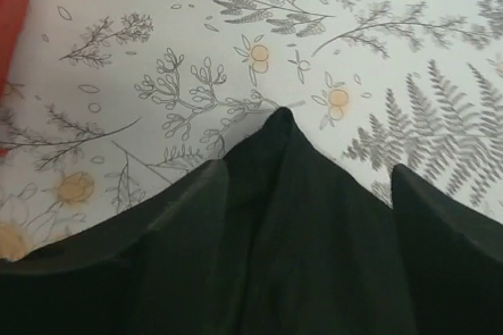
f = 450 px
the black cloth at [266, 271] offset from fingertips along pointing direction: 2.1 cm.
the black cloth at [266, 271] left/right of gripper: Left.
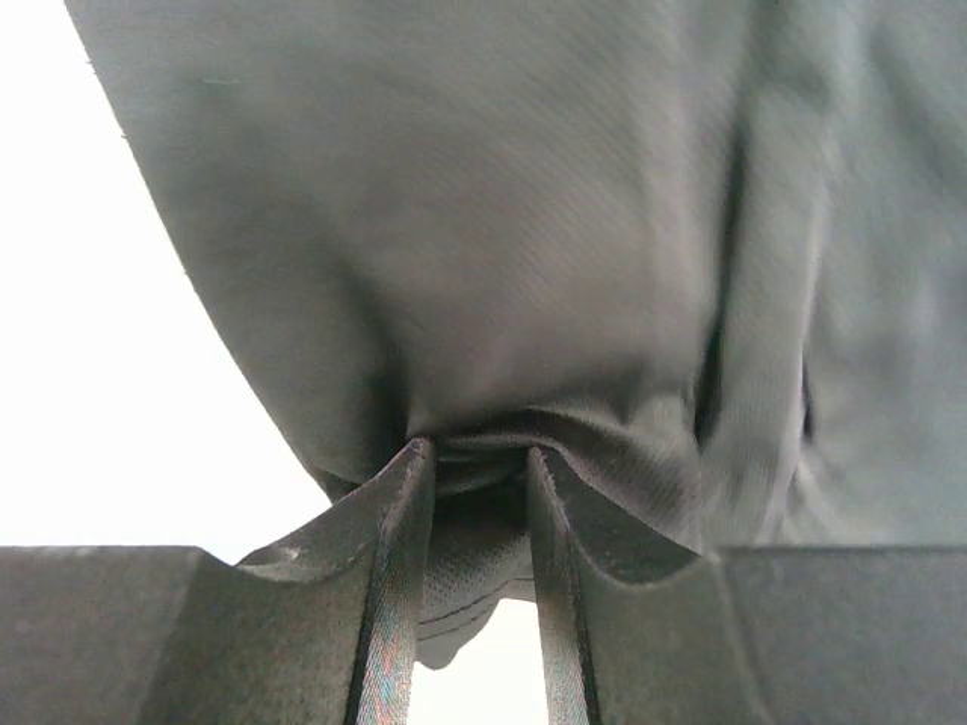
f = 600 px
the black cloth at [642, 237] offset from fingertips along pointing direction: 1.0 cm.
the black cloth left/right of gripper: Right.
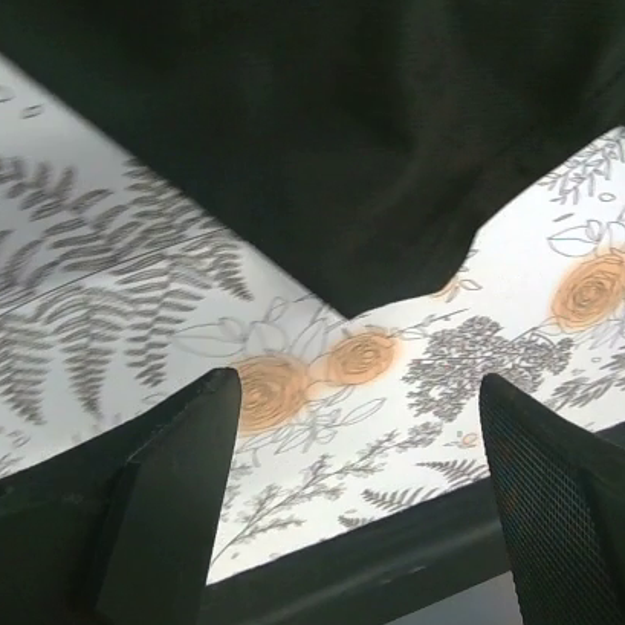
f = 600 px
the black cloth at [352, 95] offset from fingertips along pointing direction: 6.5 cm.
